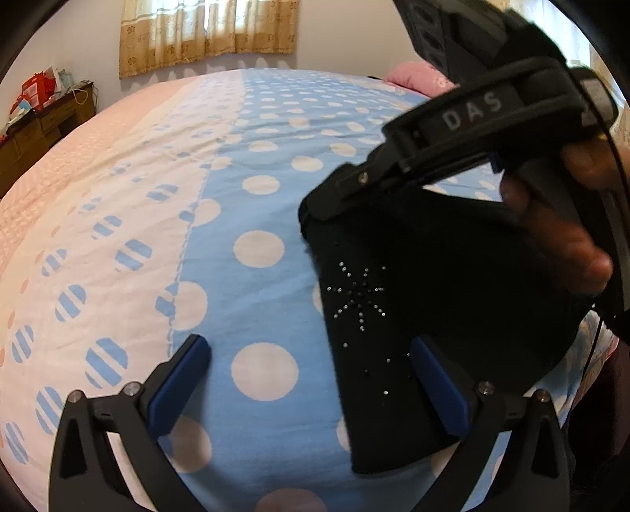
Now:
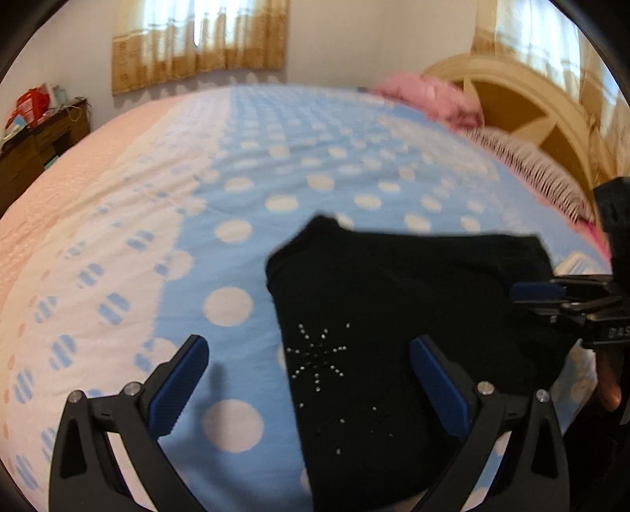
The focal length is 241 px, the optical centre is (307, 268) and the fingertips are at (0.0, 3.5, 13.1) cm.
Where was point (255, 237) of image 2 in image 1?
[283, 190]
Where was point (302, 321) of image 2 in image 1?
[342, 260]
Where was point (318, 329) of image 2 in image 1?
[359, 268]
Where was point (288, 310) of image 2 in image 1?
[326, 250]
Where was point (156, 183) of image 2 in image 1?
[176, 145]
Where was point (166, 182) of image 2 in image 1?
[186, 144]
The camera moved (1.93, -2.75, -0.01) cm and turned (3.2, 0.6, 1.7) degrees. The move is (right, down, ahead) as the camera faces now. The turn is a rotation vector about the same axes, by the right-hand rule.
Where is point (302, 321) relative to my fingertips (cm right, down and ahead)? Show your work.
Match in image 1: (342, 260)
Lens distortion: small
Corrected for the turn = (342, 260) rotated by (-3.2, -0.6, -1.7) degrees = (339, 272)
Disparity in y = 272 - 321 = -49 px
Pixels from centre = 272 - 268 = 4 px
Depth = (focal length * move down - pixels from centre * move ahead) / disparity = (241 * (-2.75) - 4 * (-0.01)) / (-49) = (-662.75 - (-0.04)) / (-49) = -662.71 / (-49) = 13.5 cm
Right of the camera = (x - centre x) * depth / focal length = (302 - 307) * 13.5 / 241 = -0.3 cm
Down from the camera = (y - centre y) * depth / focal length = (321 - 268) * 13.5 / 241 = 3.0 cm
Offset = (right, down, depth) - fingertips = (-0.3, 3.0, 13.5) - (0.0, 3.5, 13.1) = (-0.3, -0.5, 0.4) cm
Would the fingertips close on that exact spot? maybe
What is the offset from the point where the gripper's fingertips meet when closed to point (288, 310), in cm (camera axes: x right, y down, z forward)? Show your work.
Match in image 1: (326, 250)
Lens distortion: small
Corrected for the turn = (326, 250) rotated by (-3.2, -0.6, -1.7) degrees = (323, 263)
Disparity in y = 263 - 310 = -47 px
Pixels from centre = 263 - 268 = -5 px
Depth = (focal length * move down - pixels from centre * move ahead) / disparity = (241 * (-2.75) - (-5) * (-0.01)) / (-47) = (-662.75 - 0.05) / (-47) = -662.8 / (-47) = 14.1 cm
Right of the camera = (x - centre x) * depth / focal length = (288 - 307) * 14.1 / 241 = -1.1 cm
Down from the camera = (y - centre y) * depth / focal length = (310 - 268) * 14.1 / 241 = 2.5 cm
Offset = (right, down, depth) - fingertips = (-1.1, 2.5, 14.1) - (0.0, 3.5, 13.1) = (-1.1, -1.0, 1.0) cm
Would the fingertips close on that exact spot? maybe
